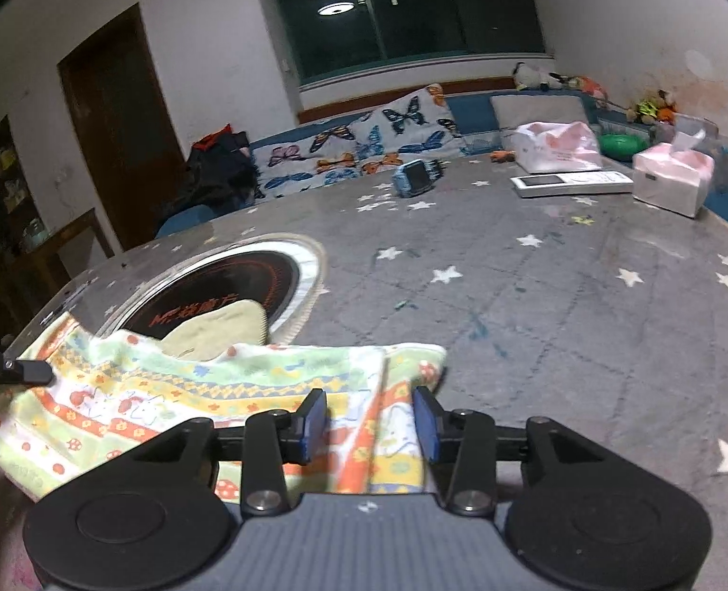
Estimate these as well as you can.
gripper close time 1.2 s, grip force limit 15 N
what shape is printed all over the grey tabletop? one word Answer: Stars
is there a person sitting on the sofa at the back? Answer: No, nobody is sitting on the sofa.
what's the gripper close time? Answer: The gripper close time is 1.2 s.
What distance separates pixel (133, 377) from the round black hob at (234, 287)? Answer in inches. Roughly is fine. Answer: 6
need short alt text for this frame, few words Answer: Pastel cloth in front of black gripper
